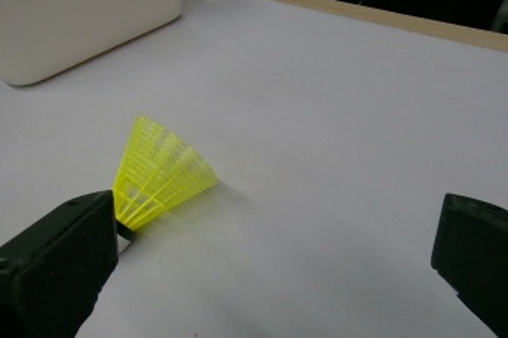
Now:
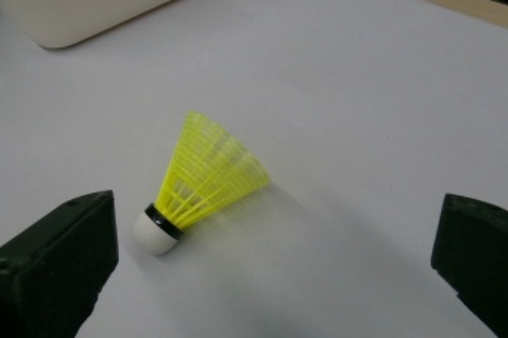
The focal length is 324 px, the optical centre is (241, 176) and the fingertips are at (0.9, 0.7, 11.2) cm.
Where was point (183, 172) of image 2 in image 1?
[129, 172]
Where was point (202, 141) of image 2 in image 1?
[145, 140]
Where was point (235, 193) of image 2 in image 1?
[184, 191]
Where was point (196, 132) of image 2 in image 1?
[139, 133]
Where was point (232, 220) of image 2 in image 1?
[185, 220]
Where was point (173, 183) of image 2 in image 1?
[121, 183]
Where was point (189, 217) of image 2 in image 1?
[138, 217]
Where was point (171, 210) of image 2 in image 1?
[120, 211]
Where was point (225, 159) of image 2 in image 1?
[167, 155]
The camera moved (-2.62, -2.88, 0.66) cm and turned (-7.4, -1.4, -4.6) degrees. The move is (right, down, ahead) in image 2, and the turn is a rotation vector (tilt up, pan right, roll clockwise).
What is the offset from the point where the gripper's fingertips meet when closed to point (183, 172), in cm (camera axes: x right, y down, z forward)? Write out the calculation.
Same point in image 1: (129, 172)
Lens distortion: small
Without the rotation = (129, 172) rotated by (7.4, 1.4, 4.6) degrees = (139, 121)
Disparity in y = 121 - 172 = -51 px
Pixels from centre = 121 - 176 = -55 px
Depth = (focal length × move down - pixels from centre × move ahead) / disparity = (324 × (-2.88) - (-55) × 0.66) / (-51) = (-933.12 - (-36.3)) / (-51) = -896.82 / (-51) = 17.6 cm
Right of the camera = (x - centre x) × depth / focal length = (183 - 241) × 17.6 / 324 = -3.2 cm
Down from the camera = (y - centre y) × depth / focal length = (172 - 176) × 17.6 / 324 = -0.2 cm
Offset = (right, down, depth) - fingertips = (-3.2, -0.2, 17.6) - (0.9, 0.7, 11.2) = (-4.1, -0.9, 6.4) cm
Between the fingers? no
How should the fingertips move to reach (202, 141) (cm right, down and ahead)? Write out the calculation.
Same point in image 1: (145, 140)
Lens distortion: small
Without the rotation = (145, 140) rotated by (7.4, 1.4, 4.6) degrees = (156, 90)
Disparity in y = 90 - 141 = -51 px
Pixels from centre = 90 - 176 = -86 px
Depth = (focal length × move down - pixels from centre × move ahead) / disparity = (324 × (-2.88) - (-86) × 0.66) / (-51) = (-933.12 - (-56.76)) / (-51) = -876.36 / (-51) = 17.2 cm
Right of the camera = (x - centre x) × depth / focal length = (202 - 241) × 17.2 / 324 = -2.1 cm
Down from the camera = (y - centre y) × depth / focal length = (141 - 176) × 17.2 / 324 = -1.9 cm
Offset = (right, down, depth) - fingertips = (-2.1, -1.9, 17.2) - (0.9, 0.7, 11.2) = (-3.0, -2.6, 6.0) cm
Between the fingers? no
